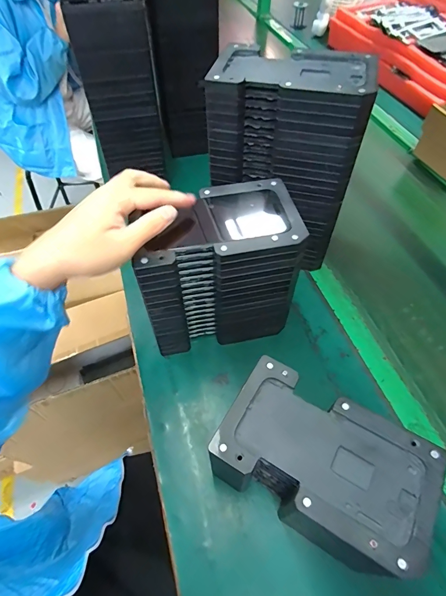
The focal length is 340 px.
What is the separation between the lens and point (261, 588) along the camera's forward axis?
0.347 m

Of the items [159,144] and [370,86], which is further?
[159,144]

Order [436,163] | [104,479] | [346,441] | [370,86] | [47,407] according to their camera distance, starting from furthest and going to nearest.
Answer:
[436,163] → [47,407] → [104,479] → [370,86] → [346,441]

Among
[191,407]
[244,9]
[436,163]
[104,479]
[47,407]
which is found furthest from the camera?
[244,9]

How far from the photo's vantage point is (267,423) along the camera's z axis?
1.081ft

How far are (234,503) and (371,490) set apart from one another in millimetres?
162

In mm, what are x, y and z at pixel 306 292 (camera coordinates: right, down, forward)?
(135, -9, 555)

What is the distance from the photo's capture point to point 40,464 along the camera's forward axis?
85.4 cm

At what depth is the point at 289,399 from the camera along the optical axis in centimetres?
34.2

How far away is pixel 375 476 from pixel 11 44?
1.469m

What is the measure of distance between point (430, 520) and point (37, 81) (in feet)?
4.806

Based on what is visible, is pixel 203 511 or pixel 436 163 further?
pixel 436 163

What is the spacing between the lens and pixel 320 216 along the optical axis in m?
0.490

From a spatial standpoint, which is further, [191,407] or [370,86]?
[191,407]

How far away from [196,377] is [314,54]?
445mm

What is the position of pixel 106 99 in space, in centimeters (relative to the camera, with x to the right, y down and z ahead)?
(-19.5, -33.0, 57.3)

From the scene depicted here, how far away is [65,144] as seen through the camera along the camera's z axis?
123.9 cm

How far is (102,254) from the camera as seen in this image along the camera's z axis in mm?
310

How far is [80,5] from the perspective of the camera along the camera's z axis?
47.3 centimetres

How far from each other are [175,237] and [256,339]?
0.198 metres

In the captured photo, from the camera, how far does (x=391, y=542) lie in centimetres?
27.1

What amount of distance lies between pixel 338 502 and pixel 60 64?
4.845 feet

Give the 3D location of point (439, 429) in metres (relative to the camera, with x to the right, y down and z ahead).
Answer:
(0.273, 0.166, 0.433)
